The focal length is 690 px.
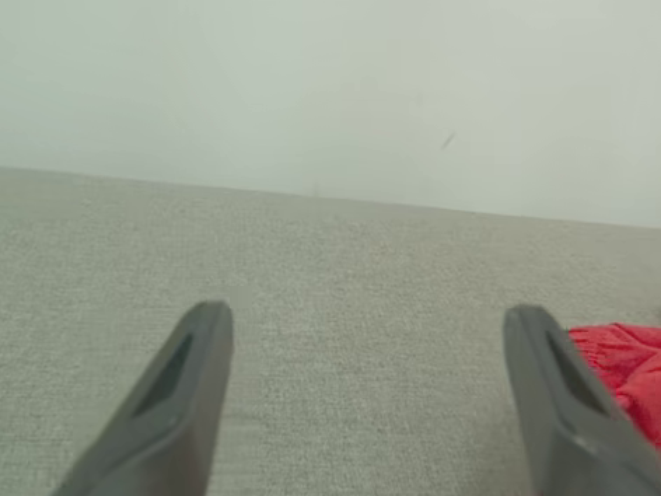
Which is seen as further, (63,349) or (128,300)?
(128,300)

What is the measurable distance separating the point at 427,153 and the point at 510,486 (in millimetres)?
471

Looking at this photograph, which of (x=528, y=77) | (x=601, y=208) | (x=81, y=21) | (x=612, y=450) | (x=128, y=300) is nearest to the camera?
(x=612, y=450)

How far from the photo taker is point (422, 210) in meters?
0.482

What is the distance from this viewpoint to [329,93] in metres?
0.644

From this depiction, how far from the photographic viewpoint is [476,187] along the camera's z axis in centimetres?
70.7

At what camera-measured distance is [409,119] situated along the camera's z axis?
0.666m

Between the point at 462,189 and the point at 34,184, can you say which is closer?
the point at 34,184

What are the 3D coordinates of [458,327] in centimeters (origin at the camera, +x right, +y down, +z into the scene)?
(6.5, 4.0, 33.9)

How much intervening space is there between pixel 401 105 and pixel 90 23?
28.4cm

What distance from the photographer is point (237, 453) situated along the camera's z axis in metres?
0.244

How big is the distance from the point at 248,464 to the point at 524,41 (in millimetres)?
534

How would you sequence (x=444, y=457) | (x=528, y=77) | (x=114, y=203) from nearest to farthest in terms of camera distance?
1. (x=444, y=457)
2. (x=114, y=203)
3. (x=528, y=77)

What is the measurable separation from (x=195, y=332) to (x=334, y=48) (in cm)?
56.3

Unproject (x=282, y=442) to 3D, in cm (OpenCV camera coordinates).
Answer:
(-1.8, 7.3, 25.2)

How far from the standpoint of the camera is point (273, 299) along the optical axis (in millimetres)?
336

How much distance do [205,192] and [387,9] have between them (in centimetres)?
27.4

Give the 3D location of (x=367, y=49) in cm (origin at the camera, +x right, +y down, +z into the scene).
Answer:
(3.4, -18.0, 63.2)

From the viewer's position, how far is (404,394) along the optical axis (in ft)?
0.939

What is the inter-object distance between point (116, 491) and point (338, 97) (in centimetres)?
59.9

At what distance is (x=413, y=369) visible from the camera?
0.993 ft

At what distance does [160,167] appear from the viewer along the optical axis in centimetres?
64.9

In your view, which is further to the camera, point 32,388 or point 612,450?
point 32,388
